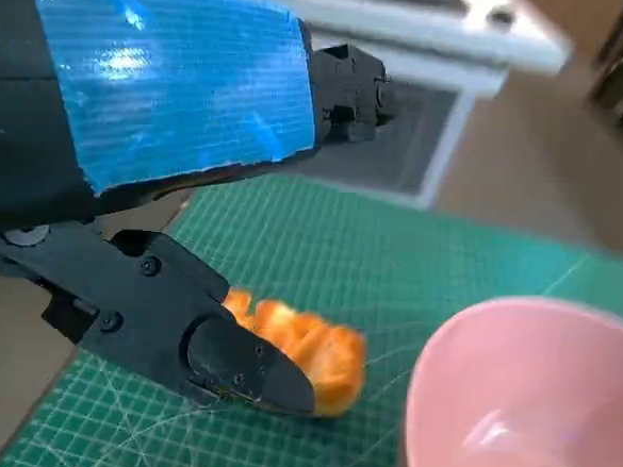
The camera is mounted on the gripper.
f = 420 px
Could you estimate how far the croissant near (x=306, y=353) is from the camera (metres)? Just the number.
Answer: 0.240
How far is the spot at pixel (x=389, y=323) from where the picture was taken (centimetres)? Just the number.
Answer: 32.1
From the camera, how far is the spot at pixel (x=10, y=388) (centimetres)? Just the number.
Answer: 24.8
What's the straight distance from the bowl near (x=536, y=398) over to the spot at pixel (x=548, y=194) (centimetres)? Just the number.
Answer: 163.1
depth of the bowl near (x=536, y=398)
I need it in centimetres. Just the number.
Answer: 25.0
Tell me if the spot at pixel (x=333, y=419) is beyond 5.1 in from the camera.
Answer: yes
